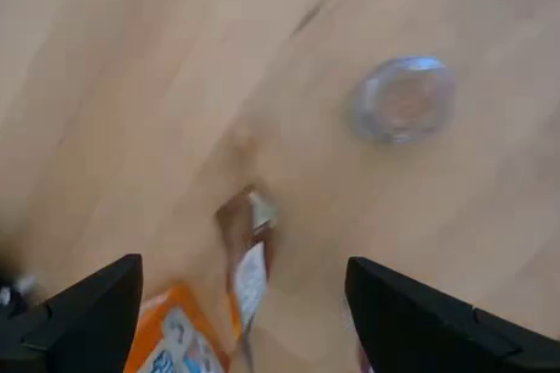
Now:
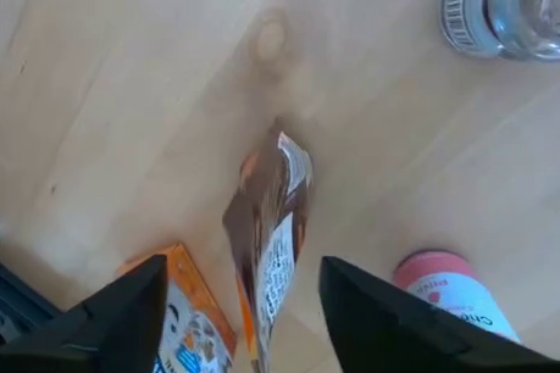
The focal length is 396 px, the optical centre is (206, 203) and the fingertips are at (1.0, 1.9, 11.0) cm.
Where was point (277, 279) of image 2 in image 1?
[252, 287]
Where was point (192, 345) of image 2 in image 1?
[194, 356]
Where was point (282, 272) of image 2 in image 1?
[255, 283]
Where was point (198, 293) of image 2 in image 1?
[198, 319]
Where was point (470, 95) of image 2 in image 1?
[375, 167]
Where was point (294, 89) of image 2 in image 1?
[261, 165]
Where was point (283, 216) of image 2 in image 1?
[253, 244]
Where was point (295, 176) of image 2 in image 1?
[261, 216]
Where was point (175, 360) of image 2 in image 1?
[182, 363]
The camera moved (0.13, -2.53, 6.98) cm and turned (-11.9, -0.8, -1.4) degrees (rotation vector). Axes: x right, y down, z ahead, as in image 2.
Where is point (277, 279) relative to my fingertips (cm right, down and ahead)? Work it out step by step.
In image 1: (252, 287)
Lens distortion: small
Corrected for the turn = (252, 287) rotated by (11.9, 0.8, 1.4) degrees = (256, 205)
Parallax in y = 205 - 279 = -74 px
Pixels from centre = 205 - 203 = 2 px
Depth = (focal length * move down - pixels from centre * move ahead) / parallax = (396 * (-2.53) - 2 * 6.98) / (-74) = (-1001.88 - 13.96) / (-74) = -1015.84 / (-74) = 13.7 cm
Right of the camera = (x - centre x) * depth / focal length = (277 - 206) * 13.7 / 396 = 2.5 cm
Down from the camera = (y - centre y) * depth / focal length = (279 - 203) * 13.7 / 396 = 2.6 cm
Offset = (right, down, depth) - fingertips = (2.5, 2.6, 13.7) - (1.0, 1.9, 11.0) = (1.5, 0.7, 2.7) cm
Would closing now pinch that exact spot? no
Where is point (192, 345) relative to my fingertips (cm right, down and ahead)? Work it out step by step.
In image 1: (194, 356)
Lens distortion: small
Corrected for the turn = (194, 356) rotated by (11.9, 0.8, 1.4) degrees = (198, 267)
Parallax in y = 267 - 345 = -78 px
Pixels from centre = 267 - 203 = 64 px
Depth = (focal length * move down - pixels from centre * move ahead) / parallax = (396 * (-2.53) - 64 * 6.98) / (-78) = (-1001.88 - 446.72) / (-78) = -1448.6 / (-78) = 18.6 cm
Right of the camera = (x - centre x) * depth / focal length = (192 - 206) * 18.6 / 396 = -0.7 cm
Down from the camera = (y - centre y) * depth / focal length = (345 - 203) * 18.6 / 396 = 6.7 cm
Offset = (right, down, depth) - fingertips = (-0.7, 6.7, 18.6) - (1.0, 1.9, 11.0) = (-1.7, 4.8, 7.6) cm
Would closing now pinch that exact spot? no
